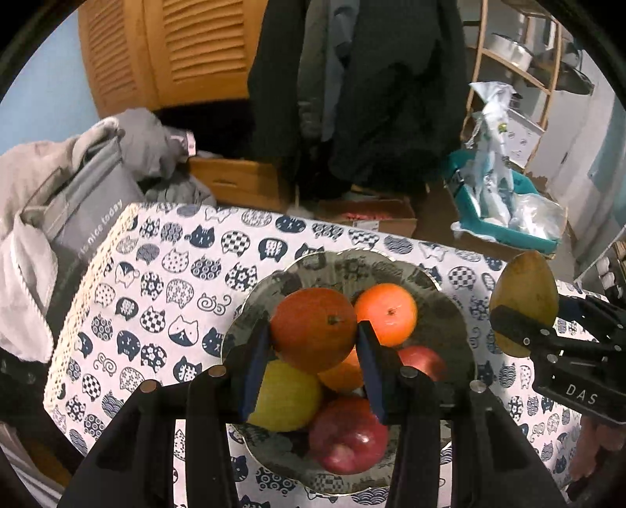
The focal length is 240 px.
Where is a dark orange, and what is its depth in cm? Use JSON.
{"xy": [313, 328], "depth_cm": 10.1}
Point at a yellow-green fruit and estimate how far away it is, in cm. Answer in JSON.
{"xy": [288, 399], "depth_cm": 17.0}
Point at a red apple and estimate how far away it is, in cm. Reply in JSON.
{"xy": [348, 438], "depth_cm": 14.9}
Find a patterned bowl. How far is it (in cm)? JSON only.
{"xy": [450, 309], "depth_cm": 21.9}
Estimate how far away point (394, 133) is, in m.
0.47
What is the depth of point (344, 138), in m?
0.41
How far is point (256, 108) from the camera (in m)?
0.43
